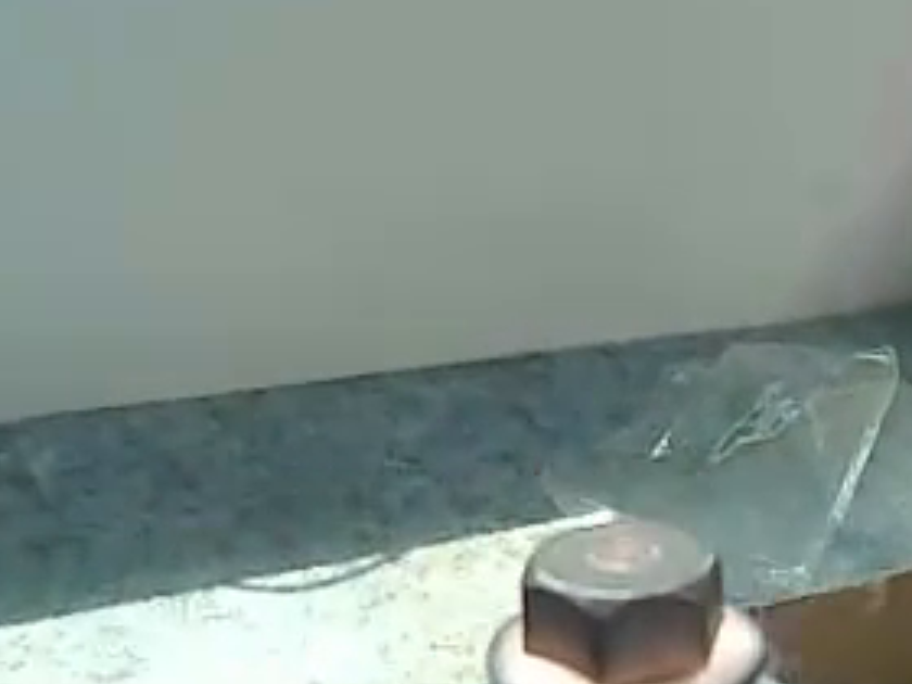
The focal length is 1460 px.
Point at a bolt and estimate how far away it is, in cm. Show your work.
Position in the image: (620, 597)
Opposite edges: (522, 605), (721, 605)
Span in pixels = 721 - 522 = 199 px
Real span ≈ 1.5 cm
Depth = focal length · real span / span in pixels = 1460 · 1.5 / 199 = 11.0 cm
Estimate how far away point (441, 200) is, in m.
0.51
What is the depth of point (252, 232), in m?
0.48
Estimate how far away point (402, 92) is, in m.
0.48
